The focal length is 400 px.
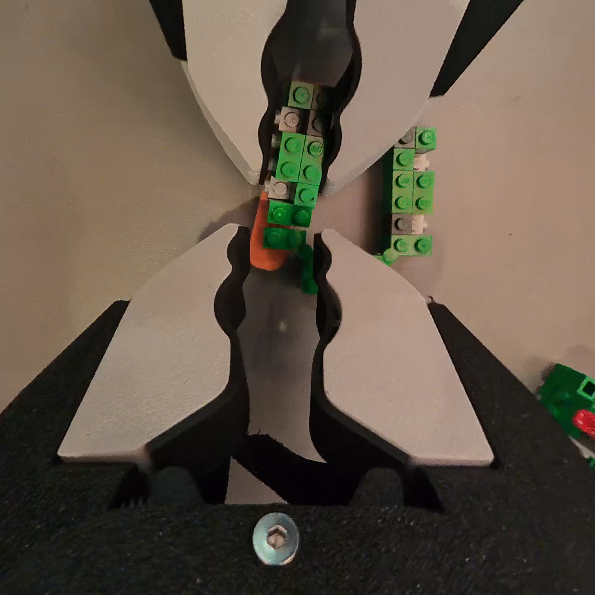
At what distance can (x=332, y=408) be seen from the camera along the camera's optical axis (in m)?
0.07

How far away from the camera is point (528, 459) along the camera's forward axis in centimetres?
6.7

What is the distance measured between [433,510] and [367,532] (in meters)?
0.01

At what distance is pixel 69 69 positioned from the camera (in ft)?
0.47

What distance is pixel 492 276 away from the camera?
17.4 centimetres

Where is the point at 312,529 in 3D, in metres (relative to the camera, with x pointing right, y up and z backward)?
(0.002, -0.029, -0.053)

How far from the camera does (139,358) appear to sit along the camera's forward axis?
0.258 feet

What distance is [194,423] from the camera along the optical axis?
2.67 inches

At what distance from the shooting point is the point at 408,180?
14.6cm

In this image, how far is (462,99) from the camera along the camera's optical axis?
160 mm

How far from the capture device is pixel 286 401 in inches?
6.88

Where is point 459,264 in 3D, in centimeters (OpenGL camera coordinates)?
(6.8, 1.5, -17.2)

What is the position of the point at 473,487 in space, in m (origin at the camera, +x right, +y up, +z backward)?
(0.026, -0.028, -0.063)
